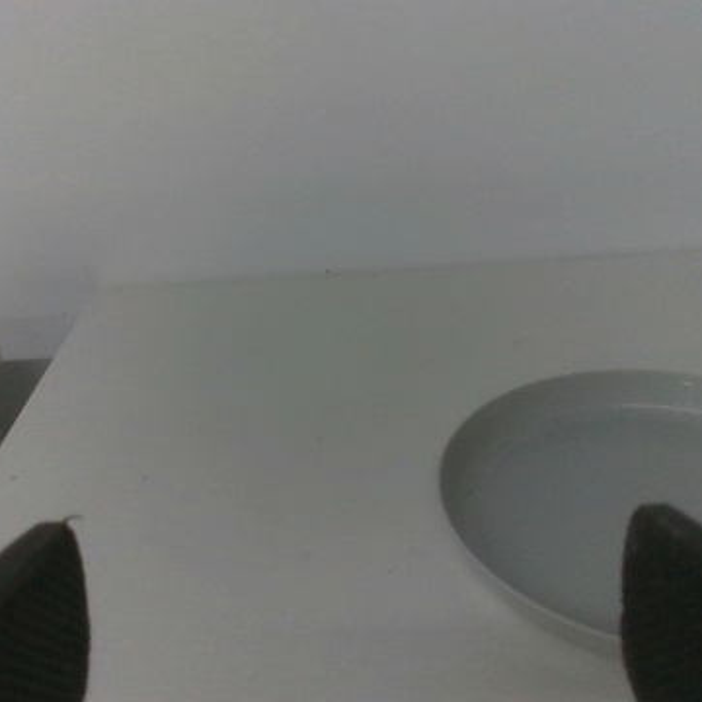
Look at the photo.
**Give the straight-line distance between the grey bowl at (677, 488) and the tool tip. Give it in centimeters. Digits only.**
30.6

